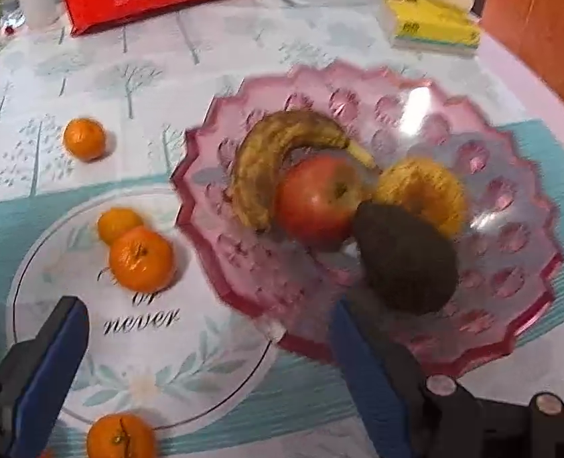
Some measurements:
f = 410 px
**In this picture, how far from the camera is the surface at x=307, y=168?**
27.2 cm from the camera.

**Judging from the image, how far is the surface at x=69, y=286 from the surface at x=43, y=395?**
Looks like 21.9 cm.

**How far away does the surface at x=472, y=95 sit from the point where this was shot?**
Estimated at 45.9 cm.

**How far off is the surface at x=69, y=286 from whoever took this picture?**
It's roughly 26.6 cm from the lens.

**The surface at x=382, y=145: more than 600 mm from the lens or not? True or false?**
false

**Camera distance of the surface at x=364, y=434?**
Depth: 22.5 cm.

